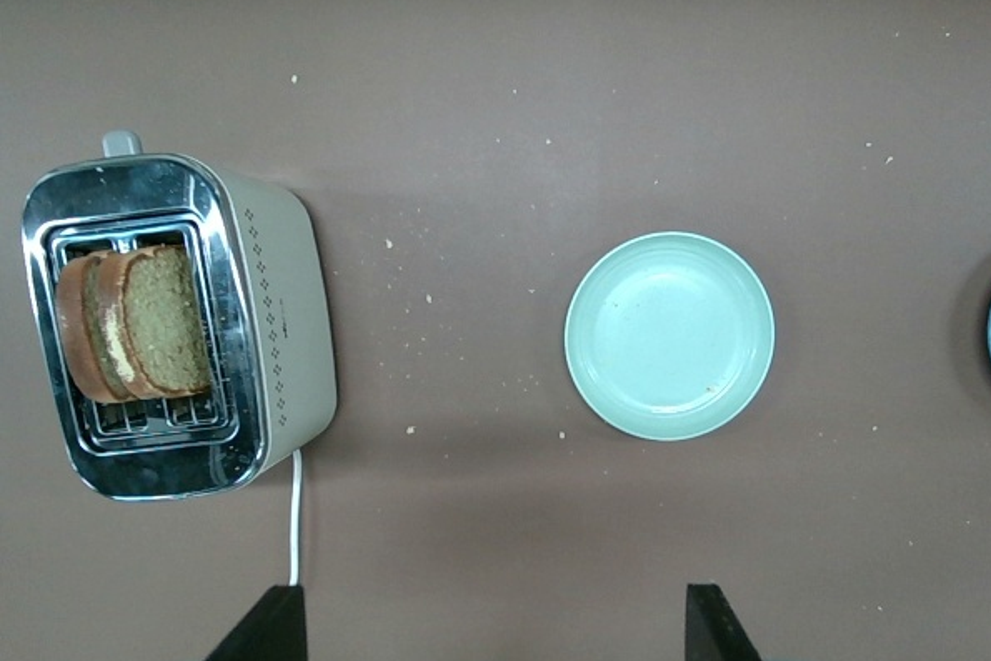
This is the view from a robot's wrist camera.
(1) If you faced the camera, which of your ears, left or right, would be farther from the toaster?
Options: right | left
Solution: left
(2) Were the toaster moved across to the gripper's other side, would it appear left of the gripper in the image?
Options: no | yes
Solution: no
